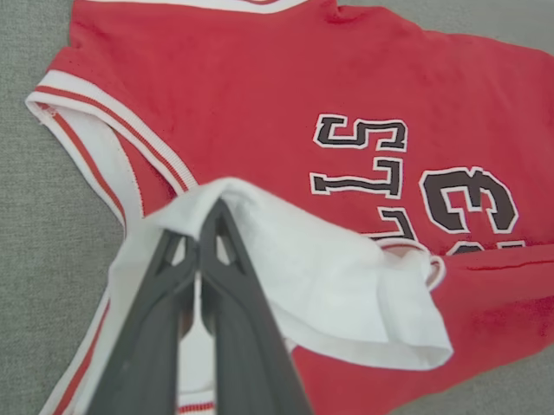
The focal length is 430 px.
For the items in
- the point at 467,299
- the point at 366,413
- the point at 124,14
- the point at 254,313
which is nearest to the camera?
the point at 254,313

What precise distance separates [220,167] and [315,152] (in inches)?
2.28

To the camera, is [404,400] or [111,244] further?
[404,400]

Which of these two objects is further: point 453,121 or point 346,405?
point 453,121

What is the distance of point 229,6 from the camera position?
220mm

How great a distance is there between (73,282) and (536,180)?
30.4cm

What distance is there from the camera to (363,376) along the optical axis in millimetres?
212

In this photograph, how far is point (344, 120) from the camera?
248 mm

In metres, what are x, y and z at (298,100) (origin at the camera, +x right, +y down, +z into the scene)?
(0.012, -0.059, 0.236)

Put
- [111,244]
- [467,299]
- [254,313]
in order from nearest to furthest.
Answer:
[254,313] → [111,244] → [467,299]

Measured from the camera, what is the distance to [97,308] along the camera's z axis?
0.162 m

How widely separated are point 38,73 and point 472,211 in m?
0.252

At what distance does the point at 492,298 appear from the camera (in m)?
0.248

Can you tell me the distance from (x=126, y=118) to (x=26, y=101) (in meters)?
0.043

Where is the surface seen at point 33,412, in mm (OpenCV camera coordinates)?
(-86, 75, 143)

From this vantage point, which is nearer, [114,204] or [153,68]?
[114,204]

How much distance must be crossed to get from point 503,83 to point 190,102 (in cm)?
24.4

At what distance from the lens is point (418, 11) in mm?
349

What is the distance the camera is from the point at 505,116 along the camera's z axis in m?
0.321

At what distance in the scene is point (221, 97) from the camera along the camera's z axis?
0.209 meters

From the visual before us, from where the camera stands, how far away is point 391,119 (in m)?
0.270

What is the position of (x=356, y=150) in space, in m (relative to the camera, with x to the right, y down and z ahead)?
(0.043, -0.032, 0.246)

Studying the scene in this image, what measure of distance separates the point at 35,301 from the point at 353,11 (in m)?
0.241
